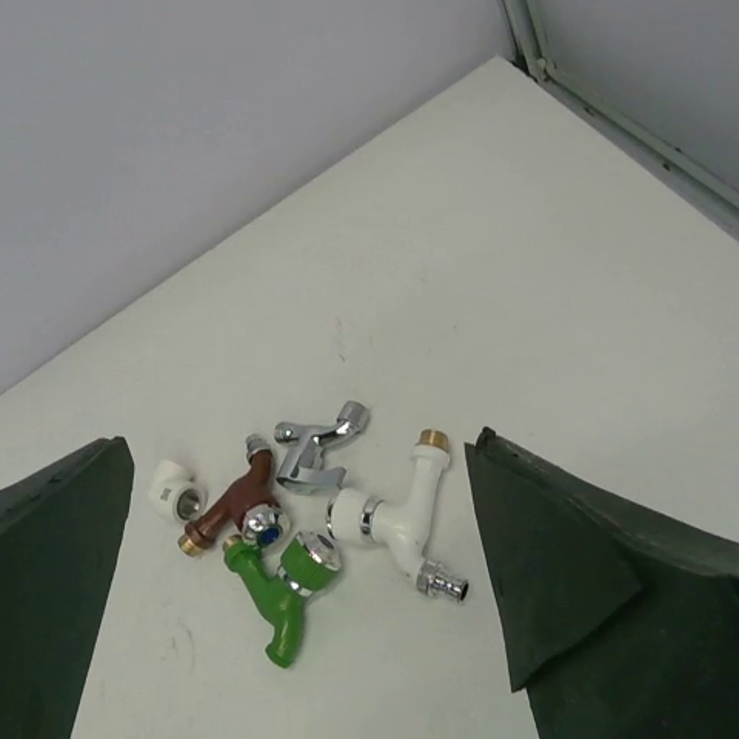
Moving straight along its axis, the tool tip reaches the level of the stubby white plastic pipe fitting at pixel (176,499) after 16cm.
